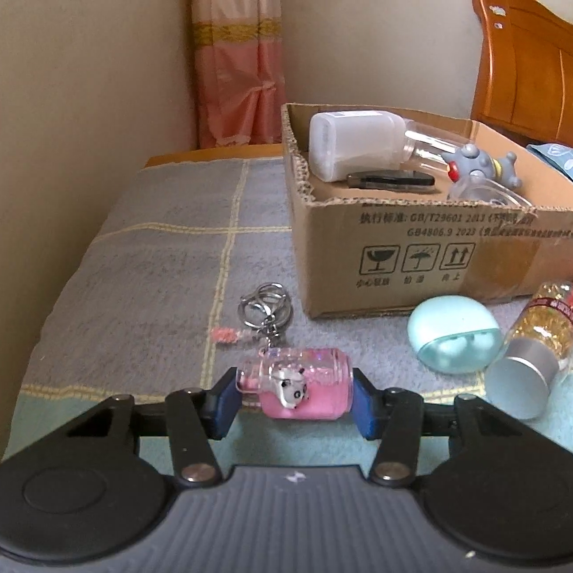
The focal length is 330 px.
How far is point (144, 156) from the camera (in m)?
0.485
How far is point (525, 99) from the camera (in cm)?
77.8
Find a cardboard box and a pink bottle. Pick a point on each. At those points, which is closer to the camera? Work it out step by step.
Cardboard box: at (369, 250), depth ≈ 16.0 cm
Pink bottle: at (295, 382), depth ≈ 13.3 cm
Compare the depths: 13.3 < 16.0
Answer: pink bottle
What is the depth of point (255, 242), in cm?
24.9
